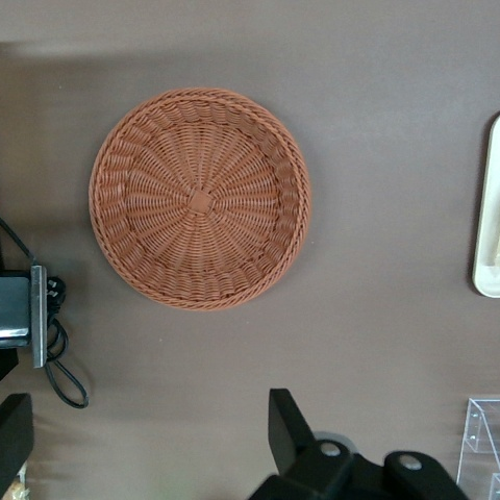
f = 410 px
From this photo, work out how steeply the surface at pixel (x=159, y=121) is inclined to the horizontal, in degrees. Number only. 49
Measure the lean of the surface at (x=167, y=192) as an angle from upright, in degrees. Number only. 88
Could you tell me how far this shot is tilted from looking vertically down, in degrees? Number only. 14
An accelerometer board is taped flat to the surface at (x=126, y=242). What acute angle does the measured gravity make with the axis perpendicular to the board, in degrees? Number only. 45
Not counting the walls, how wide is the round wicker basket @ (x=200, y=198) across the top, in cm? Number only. 27.7
